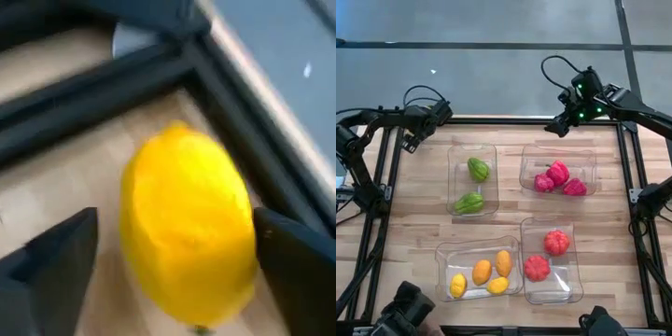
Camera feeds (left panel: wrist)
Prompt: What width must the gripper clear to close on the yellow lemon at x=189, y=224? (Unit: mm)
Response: 43

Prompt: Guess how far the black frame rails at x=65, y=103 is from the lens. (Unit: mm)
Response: 126

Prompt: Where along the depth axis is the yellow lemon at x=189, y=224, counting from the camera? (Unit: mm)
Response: 86

